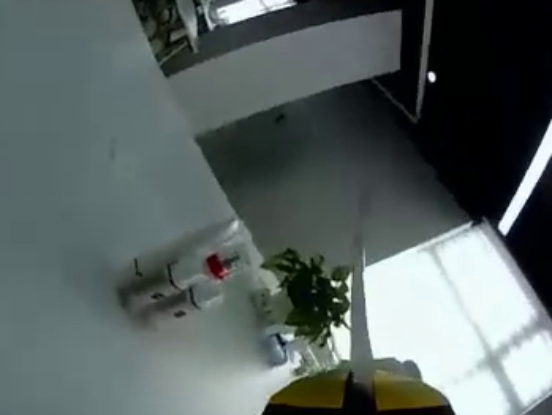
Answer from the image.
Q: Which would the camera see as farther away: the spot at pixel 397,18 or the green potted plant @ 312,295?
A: the spot at pixel 397,18
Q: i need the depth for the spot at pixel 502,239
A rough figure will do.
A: 248 centimeters
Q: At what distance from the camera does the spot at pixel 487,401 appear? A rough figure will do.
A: 184 centimeters
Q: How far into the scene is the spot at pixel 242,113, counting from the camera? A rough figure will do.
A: 295 centimeters
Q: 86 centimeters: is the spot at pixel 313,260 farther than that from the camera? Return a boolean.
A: true
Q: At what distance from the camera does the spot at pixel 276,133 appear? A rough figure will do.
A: 361 centimeters
